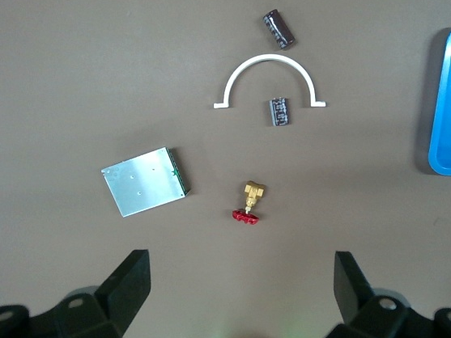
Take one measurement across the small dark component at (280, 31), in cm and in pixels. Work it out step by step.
Actual span ≈ 6.3 cm
Edge pixels: (269, 13), (289, 45)
Span in pixels = √((289 - 269)² + (45 - 13)²) = 38 px
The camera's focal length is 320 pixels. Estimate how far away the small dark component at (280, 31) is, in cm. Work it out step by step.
Depth = focal length · actual span / span in pixels = 320 · 6.3 / 38 = 53.1 cm
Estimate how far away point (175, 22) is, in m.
0.557
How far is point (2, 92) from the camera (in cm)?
58.8
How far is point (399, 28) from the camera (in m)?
0.549
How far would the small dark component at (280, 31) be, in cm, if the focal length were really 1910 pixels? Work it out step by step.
Depth = focal length · actual span / span in pixels = 1910 · 6.3 / 38 = 316.7 cm
